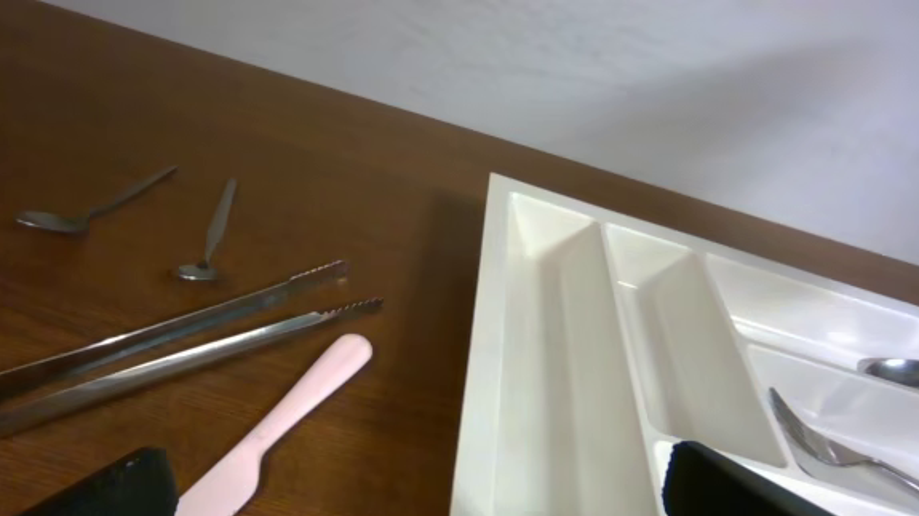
If the photo is flipped horizontally, on which side of the spoon at (43, 221) would the pink knife at (218, 496) appear: left or right? Format: JSON -> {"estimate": "left"}
Sweeping a sheet leftward across the whole view, which ends up covered first: the pink knife at (218, 496) or the spoon at (43, 221)? Format: JSON -> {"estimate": "the pink knife"}
Would the fork at (835, 454) need a longer hook than the pink knife at (218, 496) to pull it in to the camera? Format: JSON -> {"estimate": "yes"}
If each object's y is its pixel distance from the top edge of the image, which is nearer zero, the spoon at (43, 221) or the pink knife at (218, 496)? Format: JSON -> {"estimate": "the spoon"}
If the image were cropped to keep only x >= width / 2, would the fork at (835, 454) be cut out? Format: JSON -> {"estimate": "no"}
If the picture were mirrored top-to-bottom, would the spoon at (43, 221) then sit nearer the bottom edge than the fork at (835, 454)? Format: JSON -> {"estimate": "yes"}
